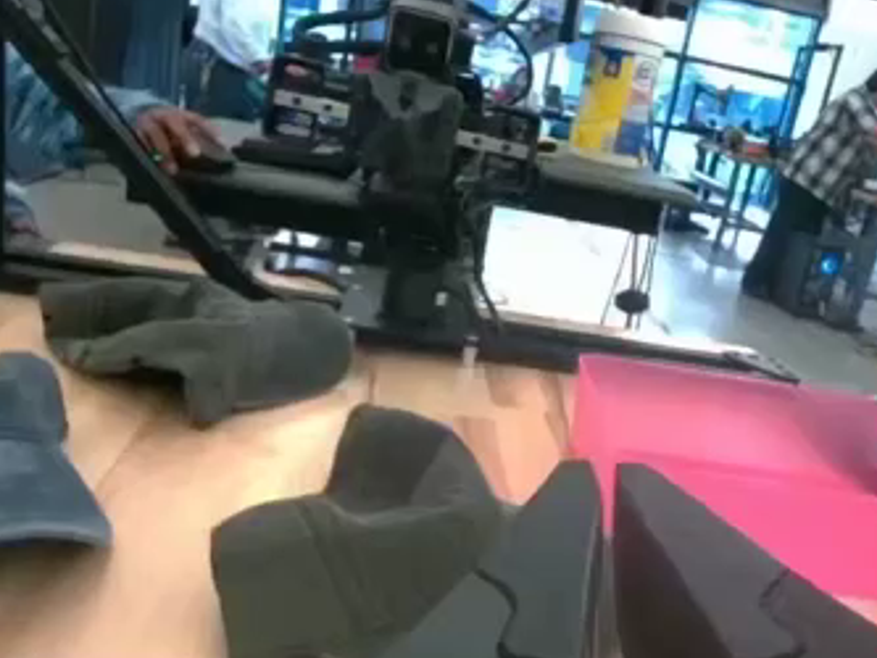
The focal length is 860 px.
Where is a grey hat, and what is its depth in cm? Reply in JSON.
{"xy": [335, 561], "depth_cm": 36.4}
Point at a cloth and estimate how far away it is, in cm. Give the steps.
Position in the image: (254, 356)
Edges: (56, 352), (351, 352)
Size in pixels = 351 − 56 = 295 px
Actual size ≈ 20.0 cm
Depth = focal length × actual size ÷ size in pixels = 860 × 20.0 ÷ 295 = 58.3 cm
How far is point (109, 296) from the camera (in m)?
0.613
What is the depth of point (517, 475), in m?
0.567
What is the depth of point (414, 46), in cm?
58.7
